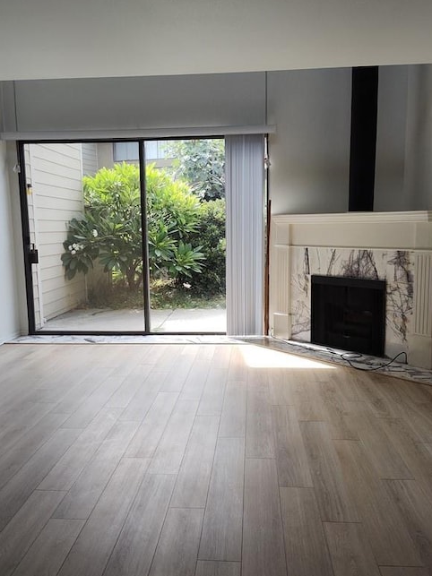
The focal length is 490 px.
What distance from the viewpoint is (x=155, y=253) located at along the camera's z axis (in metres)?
6.28

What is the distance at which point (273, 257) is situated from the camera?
543 centimetres

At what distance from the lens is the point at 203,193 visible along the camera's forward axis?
6.76 meters

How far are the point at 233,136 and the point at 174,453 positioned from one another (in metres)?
3.64

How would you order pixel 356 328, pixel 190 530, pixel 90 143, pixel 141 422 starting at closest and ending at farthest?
1. pixel 190 530
2. pixel 141 422
3. pixel 356 328
4. pixel 90 143

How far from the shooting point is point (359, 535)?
201 centimetres

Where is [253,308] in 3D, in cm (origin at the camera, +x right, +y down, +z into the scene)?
(42, 23, 558)

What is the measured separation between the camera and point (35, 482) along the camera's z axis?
2.48m

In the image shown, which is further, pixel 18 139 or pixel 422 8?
pixel 18 139

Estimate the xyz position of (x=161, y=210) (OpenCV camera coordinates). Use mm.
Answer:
(-695, -1000, 6323)

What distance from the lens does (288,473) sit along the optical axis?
8.31ft

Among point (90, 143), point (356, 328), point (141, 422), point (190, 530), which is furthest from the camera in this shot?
point (90, 143)

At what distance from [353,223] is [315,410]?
2.08 metres

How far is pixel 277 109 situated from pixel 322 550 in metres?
4.50

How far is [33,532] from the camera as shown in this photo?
2.06 m

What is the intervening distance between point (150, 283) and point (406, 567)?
15.5 feet

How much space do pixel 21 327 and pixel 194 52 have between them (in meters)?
4.13

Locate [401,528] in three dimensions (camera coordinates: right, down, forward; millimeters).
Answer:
(774, 1003, 2048)

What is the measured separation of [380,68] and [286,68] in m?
2.43

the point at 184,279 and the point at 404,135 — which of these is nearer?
the point at 404,135

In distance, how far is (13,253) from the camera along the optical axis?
5.71 meters

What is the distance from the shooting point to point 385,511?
218cm

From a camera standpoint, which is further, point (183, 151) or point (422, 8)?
point (183, 151)
